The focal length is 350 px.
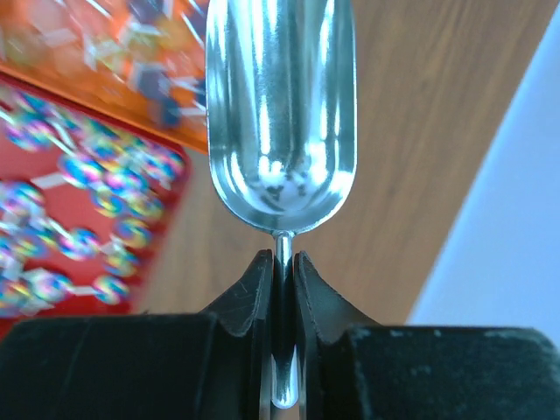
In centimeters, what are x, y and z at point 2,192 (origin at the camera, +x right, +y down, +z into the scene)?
(-19.7, -1.6, 23.5)

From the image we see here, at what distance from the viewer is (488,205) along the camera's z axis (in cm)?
46.2

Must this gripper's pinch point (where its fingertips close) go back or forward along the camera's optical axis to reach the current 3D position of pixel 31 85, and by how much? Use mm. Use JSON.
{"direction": "forward", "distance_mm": 35}

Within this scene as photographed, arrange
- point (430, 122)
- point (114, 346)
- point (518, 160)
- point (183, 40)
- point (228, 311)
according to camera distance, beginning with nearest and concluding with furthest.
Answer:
point (114, 346) → point (228, 311) → point (183, 40) → point (430, 122) → point (518, 160)

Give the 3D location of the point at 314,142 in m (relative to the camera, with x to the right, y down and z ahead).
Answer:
(0.010, -0.028, 0.131)

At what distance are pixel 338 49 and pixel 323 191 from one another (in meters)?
0.06

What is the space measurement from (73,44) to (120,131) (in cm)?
5.9

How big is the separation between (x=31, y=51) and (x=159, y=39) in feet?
0.26

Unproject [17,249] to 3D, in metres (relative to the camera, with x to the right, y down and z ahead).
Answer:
(-0.200, 0.025, 0.253)

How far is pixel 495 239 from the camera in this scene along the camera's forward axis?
451 mm

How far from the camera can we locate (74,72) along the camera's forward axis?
0.737ft

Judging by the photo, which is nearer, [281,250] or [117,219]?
[281,250]

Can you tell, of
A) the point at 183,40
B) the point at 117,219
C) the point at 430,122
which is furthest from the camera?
the point at 430,122

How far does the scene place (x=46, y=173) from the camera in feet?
0.81

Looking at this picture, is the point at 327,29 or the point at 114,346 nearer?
the point at 114,346

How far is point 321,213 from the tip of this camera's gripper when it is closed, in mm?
29

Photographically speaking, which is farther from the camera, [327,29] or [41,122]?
[41,122]

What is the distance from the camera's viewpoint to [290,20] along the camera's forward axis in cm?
12.3

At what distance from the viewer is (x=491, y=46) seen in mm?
384

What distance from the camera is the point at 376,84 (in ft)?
1.12

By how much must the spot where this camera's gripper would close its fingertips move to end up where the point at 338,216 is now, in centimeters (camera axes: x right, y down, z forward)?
(6.0, -1.7, 24.4)

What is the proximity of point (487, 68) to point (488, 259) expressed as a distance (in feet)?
0.79

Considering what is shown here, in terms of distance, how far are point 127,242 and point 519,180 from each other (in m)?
0.46

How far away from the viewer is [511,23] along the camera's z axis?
0.38 meters

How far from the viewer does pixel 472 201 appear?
0.48 meters

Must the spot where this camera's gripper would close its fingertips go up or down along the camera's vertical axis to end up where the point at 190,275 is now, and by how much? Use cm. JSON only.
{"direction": "down", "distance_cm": 4.1}

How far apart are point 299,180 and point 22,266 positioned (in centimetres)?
24.9
